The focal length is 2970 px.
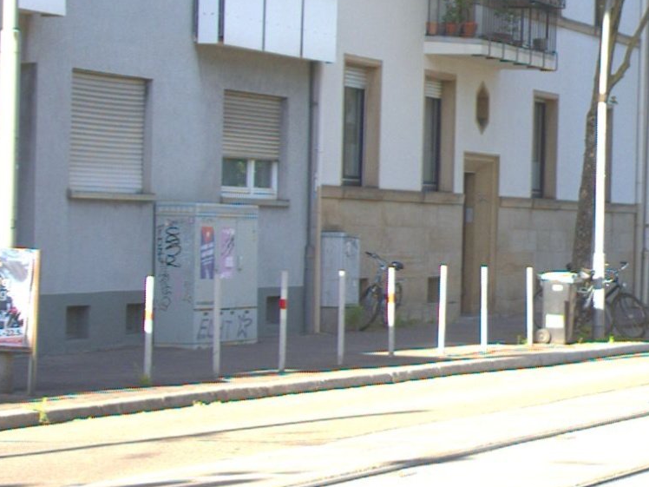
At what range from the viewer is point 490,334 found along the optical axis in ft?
129

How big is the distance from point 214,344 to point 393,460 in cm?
1471

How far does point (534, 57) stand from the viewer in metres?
44.4

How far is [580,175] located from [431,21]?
8603 millimetres

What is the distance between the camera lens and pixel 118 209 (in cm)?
3253

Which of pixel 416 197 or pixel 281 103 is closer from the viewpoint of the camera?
pixel 281 103

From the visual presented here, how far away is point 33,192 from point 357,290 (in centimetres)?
1363

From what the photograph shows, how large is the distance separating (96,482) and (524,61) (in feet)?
95.7

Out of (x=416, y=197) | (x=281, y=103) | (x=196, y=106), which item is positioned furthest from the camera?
(x=416, y=197)

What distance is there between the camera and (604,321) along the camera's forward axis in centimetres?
3992

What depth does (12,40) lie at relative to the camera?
30.0 meters

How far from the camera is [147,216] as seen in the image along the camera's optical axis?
109 feet

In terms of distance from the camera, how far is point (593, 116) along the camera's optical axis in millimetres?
50557

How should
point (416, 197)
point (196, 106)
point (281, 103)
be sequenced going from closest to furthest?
point (196, 106)
point (281, 103)
point (416, 197)

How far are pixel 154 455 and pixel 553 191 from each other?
28.8 metres

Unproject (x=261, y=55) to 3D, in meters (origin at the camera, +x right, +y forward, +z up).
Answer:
(-0.76, 36.29, 2.27)

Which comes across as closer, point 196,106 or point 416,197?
point 196,106

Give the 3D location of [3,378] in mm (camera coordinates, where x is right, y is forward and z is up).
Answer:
(-2878, 26859, -1205)

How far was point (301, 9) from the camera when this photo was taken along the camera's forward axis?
119ft

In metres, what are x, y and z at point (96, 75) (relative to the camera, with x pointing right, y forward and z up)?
(-2.43, 31.94, 1.79)

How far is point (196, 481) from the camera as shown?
696 inches

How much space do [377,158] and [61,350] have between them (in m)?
15.9
